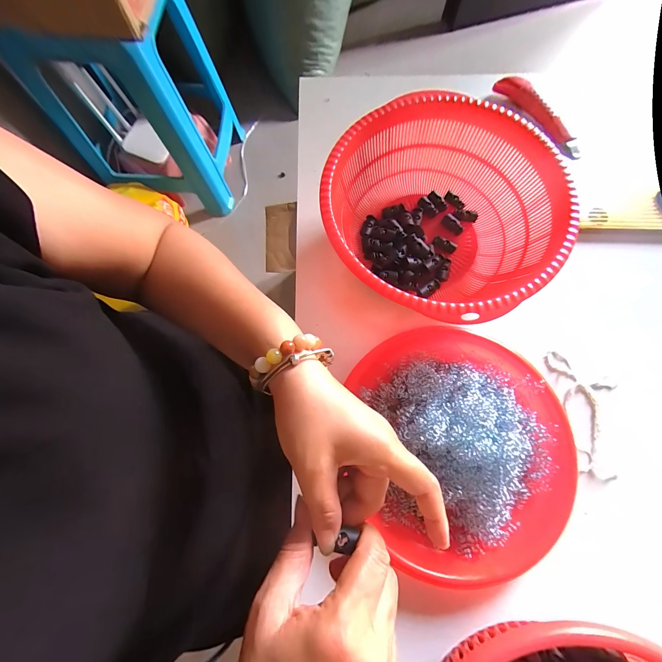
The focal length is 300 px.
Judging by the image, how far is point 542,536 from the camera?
0.268m

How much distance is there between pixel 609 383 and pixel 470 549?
0.229 meters

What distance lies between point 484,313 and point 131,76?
71.5cm

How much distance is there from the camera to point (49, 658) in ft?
0.447

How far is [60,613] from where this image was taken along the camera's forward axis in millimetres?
142

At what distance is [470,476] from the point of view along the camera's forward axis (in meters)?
0.260

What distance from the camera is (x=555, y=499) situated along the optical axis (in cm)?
27.7

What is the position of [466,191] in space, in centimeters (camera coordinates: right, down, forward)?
(16.8, -17.3, 36.8)

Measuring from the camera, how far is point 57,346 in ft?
0.478

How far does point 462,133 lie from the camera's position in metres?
0.336

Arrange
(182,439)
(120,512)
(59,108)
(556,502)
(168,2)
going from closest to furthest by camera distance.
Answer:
(120,512) < (182,439) < (556,502) < (168,2) < (59,108)

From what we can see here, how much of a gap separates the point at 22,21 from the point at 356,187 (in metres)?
0.599

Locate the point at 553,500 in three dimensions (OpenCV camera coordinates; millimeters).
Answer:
(208, 158, 277)

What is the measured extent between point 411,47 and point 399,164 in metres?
1.252

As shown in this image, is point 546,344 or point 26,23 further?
point 26,23

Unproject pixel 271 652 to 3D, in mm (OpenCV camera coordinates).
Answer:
(-30, 161, 149)

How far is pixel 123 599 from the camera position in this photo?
0.175m

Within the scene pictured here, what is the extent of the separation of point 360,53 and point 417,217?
3.780 ft

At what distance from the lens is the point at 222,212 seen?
936mm

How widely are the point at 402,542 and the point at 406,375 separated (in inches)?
6.00

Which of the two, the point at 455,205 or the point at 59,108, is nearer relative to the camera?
the point at 455,205

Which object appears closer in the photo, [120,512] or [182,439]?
[120,512]

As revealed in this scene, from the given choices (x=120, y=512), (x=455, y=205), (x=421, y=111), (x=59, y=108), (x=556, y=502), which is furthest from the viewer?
(x=59, y=108)
